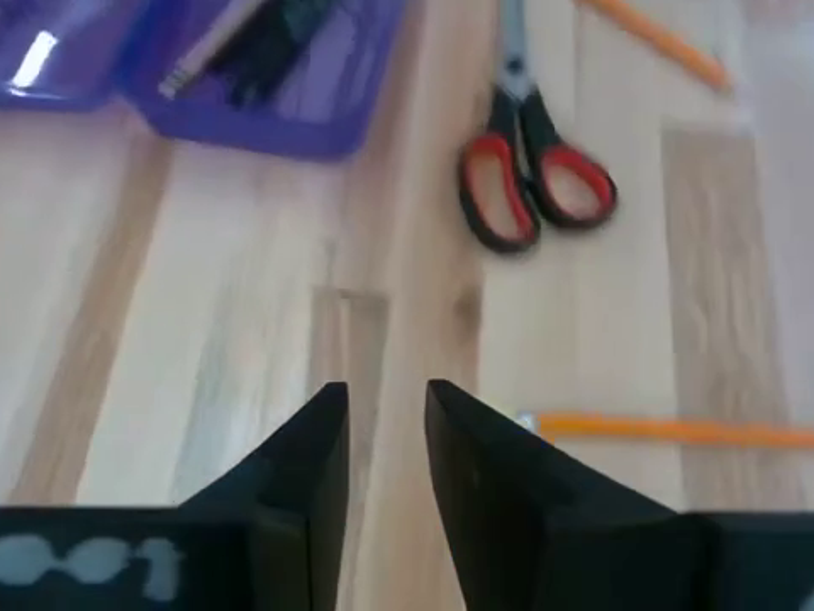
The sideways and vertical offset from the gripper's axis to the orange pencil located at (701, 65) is 188 millimetres to the right and 80 millimetres up.
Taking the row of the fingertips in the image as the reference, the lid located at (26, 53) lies above it.
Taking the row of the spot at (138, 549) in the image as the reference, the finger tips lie above it.
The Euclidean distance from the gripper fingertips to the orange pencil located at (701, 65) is 310 millimetres.
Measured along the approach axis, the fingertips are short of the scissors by 189 millimetres.
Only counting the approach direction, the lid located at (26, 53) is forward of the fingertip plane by 287 millimetres.
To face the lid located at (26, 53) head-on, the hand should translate 213 millimetres to the left and 92 millimetres up.
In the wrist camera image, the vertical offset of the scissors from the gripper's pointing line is 18 millimetres up.
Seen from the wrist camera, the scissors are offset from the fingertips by 102 millimetres to the right.
